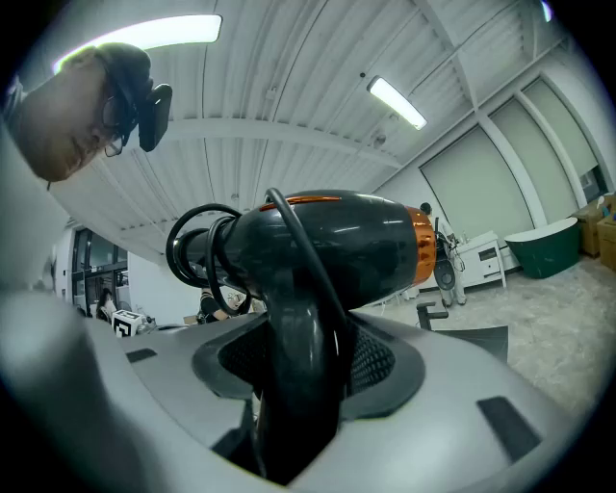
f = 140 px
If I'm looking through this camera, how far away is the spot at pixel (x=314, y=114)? Approximately 138.6 cm.
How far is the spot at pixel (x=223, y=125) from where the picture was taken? Approximately 108.9 cm.
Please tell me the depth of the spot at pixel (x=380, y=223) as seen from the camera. Approximately 6.6 cm.
